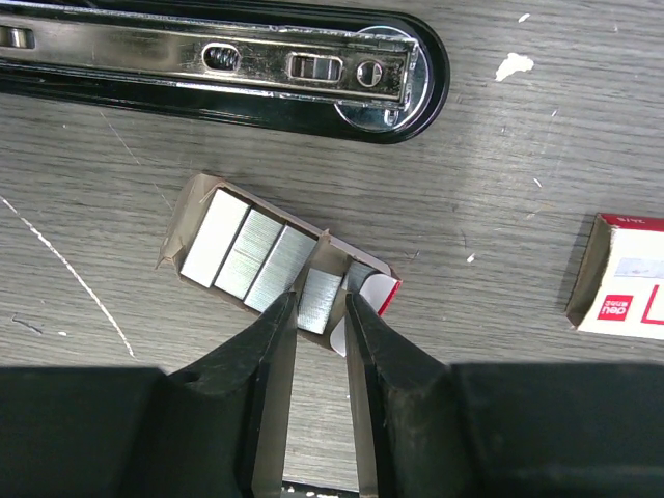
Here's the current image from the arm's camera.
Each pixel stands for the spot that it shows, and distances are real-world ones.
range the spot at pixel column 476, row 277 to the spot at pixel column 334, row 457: 10.7 centimeters.
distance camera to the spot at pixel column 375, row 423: 6.8 centimeters.
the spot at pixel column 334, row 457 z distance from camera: 18.7 centimeters.
